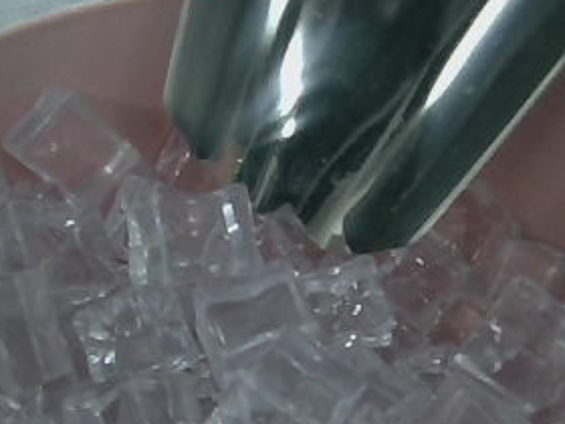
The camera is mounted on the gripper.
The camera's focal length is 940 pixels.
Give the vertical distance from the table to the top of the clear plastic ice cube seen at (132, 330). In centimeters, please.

6.2

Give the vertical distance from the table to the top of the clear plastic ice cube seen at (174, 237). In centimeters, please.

6.8

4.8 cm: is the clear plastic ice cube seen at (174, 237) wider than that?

No.

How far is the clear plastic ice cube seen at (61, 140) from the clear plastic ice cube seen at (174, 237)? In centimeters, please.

4.0

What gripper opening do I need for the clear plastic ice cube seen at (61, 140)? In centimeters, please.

2.8

